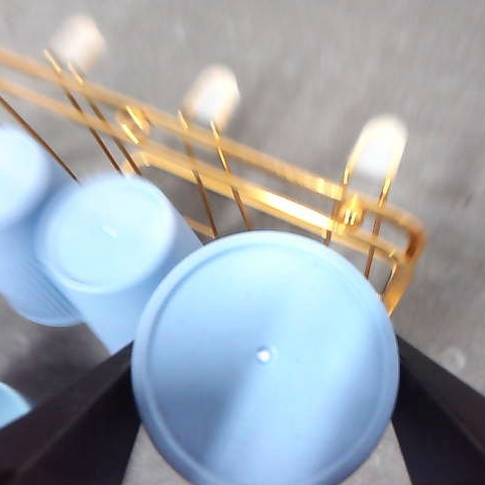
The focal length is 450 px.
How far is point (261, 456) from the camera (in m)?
0.090
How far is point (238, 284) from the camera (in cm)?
9.9
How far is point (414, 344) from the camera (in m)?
0.295
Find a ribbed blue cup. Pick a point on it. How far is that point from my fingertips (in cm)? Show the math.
Where the fingertips would meet: at (267, 350), depth ≈ 12.3 cm
Ribbed blue cup: at (266, 363), depth ≈ 9.5 cm
Ahead = object depth - fingertip depth = 9.5 - 12.3 = -2.8 cm
Right of the fingertips ≈ 0.0 cm
Down from the fingertips ≈ -0.4 cm
Straight-line distance = √(ahead² + right² + down²) = √((-2.8)² + 0.0² + (-0.4)²) = 2.8 cm
